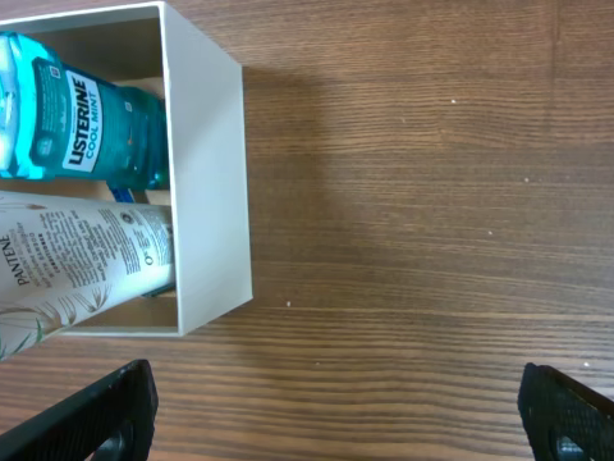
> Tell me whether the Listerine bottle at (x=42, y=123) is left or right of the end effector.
left
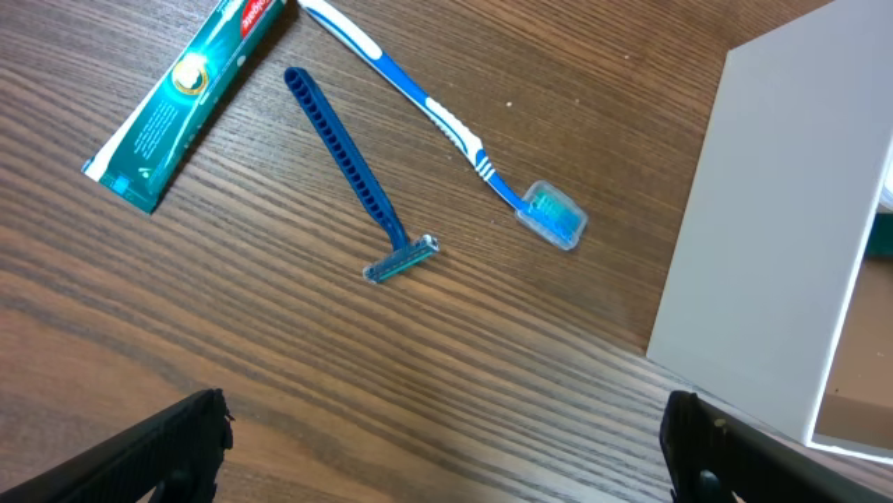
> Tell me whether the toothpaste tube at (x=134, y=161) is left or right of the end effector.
left
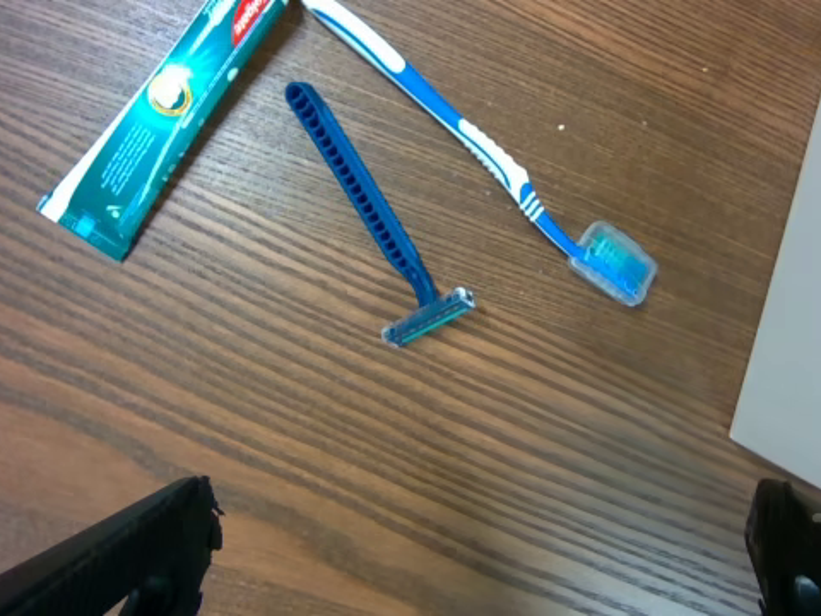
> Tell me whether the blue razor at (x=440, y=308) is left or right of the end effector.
left
